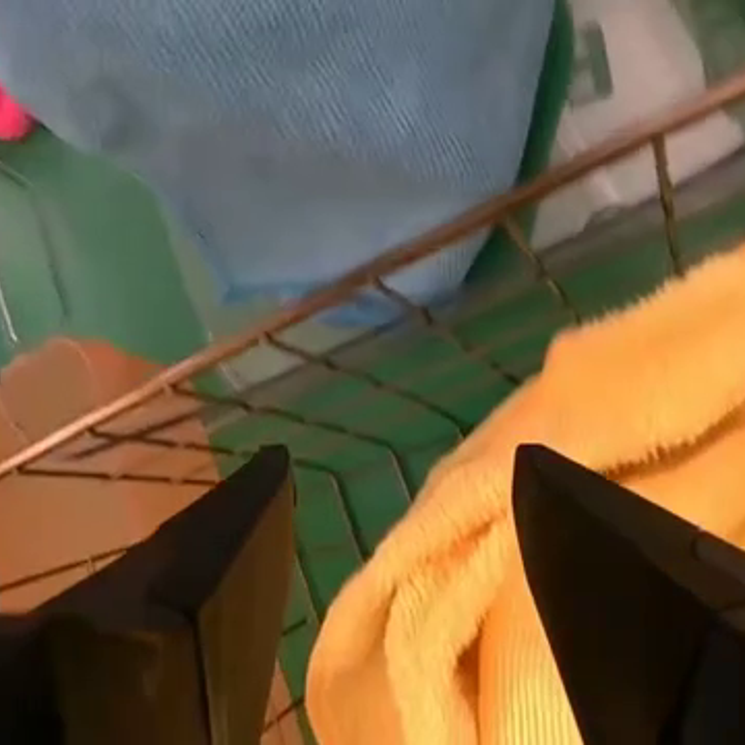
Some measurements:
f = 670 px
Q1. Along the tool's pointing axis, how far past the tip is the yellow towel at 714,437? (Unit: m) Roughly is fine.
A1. 0.05

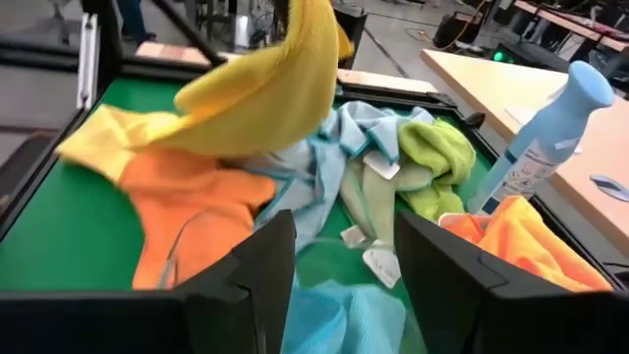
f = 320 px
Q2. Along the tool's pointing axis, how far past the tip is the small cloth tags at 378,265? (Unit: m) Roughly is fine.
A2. 0.23

